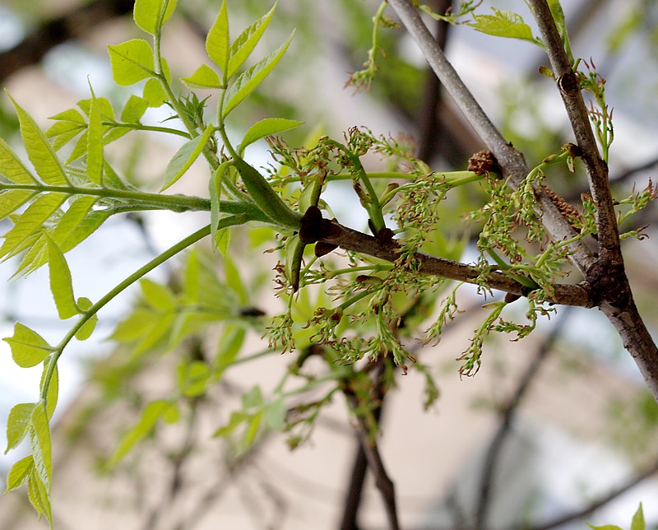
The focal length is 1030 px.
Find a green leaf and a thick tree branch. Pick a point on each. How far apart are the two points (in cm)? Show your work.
Green leaf: at (94, 142), depth: about 25.4 cm
Thick tree branch: at (449, 267), depth: about 27.0 cm
Offset in the image plane: about 9.5 cm
Depth offset = 27.0 - 25.4 = 1.6 cm
Distance = sqrt(offset in the image plane^2 + depth offset^2) = sqrt(9.5^2 + 1.6^2) = 9.6 cm
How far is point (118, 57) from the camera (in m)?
0.279
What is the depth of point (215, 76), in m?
0.263
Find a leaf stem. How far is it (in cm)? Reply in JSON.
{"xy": [113, 295], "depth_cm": 26.2}
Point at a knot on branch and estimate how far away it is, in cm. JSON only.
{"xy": [317, 230], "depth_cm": 25.9}
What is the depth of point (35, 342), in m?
0.281
